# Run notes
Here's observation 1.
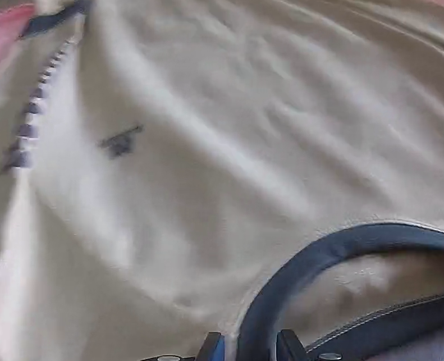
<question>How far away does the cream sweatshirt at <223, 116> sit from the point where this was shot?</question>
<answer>About 0.280 metres</answer>
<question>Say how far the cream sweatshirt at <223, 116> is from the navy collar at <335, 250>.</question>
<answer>About 0.131 metres</answer>
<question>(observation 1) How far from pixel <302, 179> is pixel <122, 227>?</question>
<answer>About 0.104 metres</answer>
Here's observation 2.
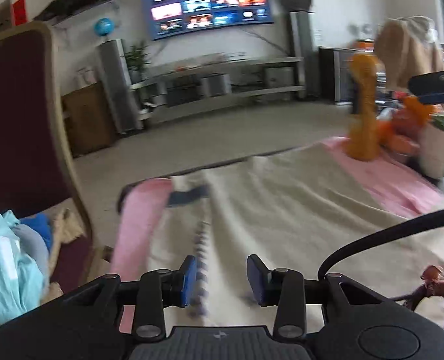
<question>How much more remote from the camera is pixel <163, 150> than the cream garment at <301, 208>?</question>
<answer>About 1.320 metres</answer>
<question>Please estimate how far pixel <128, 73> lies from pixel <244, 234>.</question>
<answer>About 2.055 metres</answer>
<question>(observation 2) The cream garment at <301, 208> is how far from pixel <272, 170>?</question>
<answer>About 0.137 metres</answer>
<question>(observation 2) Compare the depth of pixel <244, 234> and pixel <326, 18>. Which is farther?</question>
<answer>Pixel <326, 18></answer>
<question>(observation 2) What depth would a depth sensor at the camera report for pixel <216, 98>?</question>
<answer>About 2.121 metres</answer>
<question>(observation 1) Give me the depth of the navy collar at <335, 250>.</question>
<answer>About 0.187 metres</answer>
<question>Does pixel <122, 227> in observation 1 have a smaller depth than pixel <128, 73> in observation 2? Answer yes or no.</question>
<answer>Yes</answer>
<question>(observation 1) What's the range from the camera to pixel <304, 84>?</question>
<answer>About 0.298 metres</answer>
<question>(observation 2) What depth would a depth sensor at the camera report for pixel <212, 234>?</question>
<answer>About 0.386 metres</answer>
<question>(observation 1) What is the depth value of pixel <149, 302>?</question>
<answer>About 0.190 metres</answer>
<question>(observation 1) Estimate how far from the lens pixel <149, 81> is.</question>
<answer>About 0.318 metres</answer>
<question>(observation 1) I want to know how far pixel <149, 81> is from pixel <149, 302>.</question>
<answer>About 0.187 metres</answer>
